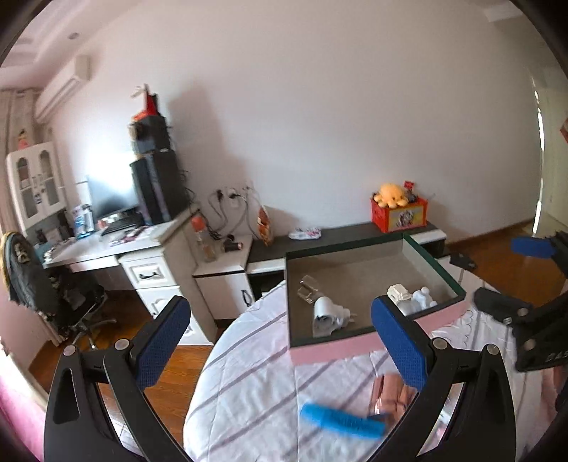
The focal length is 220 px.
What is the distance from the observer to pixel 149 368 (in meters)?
0.062

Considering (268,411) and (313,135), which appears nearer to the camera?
(268,411)

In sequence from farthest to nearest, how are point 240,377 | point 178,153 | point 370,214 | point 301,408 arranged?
point 370,214
point 178,153
point 240,377
point 301,408

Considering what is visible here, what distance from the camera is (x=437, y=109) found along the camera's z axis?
1.053 m

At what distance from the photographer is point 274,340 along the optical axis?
12.57 inches

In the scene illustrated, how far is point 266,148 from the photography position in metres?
1.219

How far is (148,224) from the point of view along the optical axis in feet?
3.408

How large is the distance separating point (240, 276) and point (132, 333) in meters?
1.077

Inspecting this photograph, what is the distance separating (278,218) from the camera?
4.547ft

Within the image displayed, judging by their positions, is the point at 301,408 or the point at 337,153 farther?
the point at 337,153

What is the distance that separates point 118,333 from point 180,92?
5.970ft

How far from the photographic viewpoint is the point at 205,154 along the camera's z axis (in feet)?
4.026

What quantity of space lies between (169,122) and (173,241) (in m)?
0.789

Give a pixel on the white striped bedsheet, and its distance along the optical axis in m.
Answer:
[248, 373], 0.266 m

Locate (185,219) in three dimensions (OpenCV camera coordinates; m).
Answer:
(-0.516, -0.079, 1.127)

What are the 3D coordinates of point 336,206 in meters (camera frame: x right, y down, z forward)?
(0.363, -0.176, 1.350)

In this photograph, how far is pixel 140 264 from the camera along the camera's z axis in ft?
2.932

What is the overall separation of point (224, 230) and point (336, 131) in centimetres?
94.0
